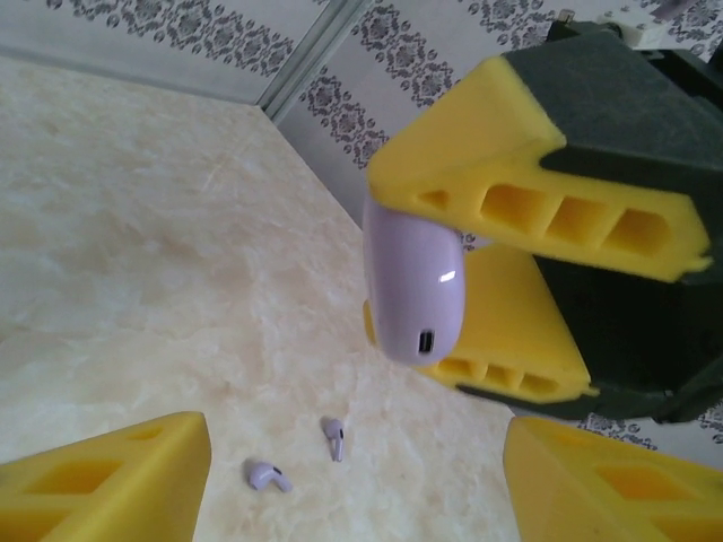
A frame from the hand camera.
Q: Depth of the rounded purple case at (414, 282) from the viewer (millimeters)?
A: Roughly 95 mm from the viewpoint.
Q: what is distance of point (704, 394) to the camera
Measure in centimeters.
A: 12.1 cm, roughly.
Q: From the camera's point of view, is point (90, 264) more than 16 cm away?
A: yes
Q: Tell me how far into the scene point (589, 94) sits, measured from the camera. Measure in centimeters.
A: It's roughly 8.5 cm from the lens.
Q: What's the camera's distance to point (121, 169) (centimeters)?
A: Estimated at 38.7 cm.
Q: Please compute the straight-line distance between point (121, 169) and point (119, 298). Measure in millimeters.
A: Roughly 144 mm.
